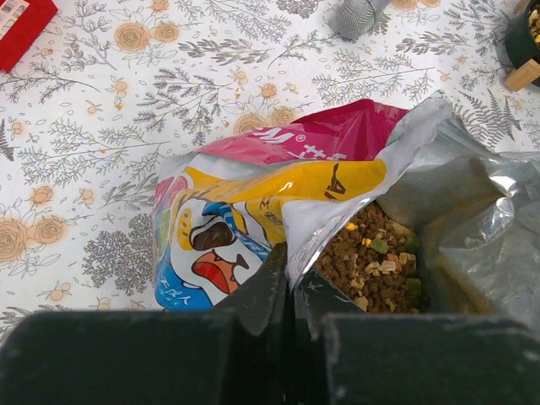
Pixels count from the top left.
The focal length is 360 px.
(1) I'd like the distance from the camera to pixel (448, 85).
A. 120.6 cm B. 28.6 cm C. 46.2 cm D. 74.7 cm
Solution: C
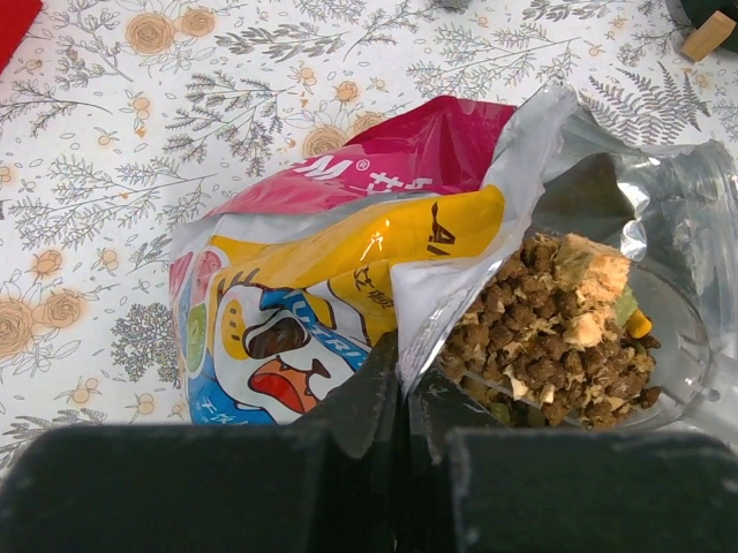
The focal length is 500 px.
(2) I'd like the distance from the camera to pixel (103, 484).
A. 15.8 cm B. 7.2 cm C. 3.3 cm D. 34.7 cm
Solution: C
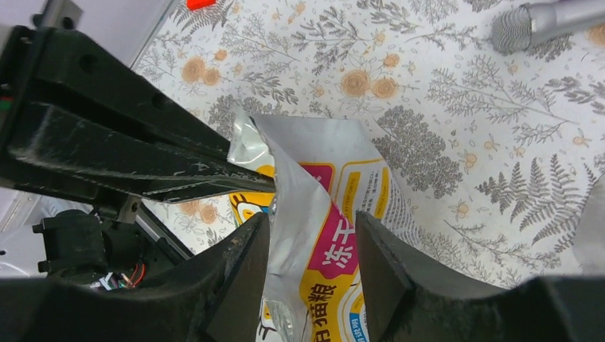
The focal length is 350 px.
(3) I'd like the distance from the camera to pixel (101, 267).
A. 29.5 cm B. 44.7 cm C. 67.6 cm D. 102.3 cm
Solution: B
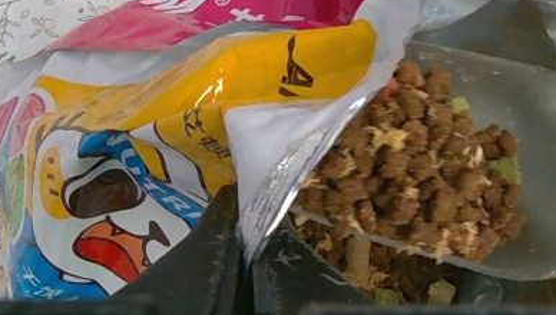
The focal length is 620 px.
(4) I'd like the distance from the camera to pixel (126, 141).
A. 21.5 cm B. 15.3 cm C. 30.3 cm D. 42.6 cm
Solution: B
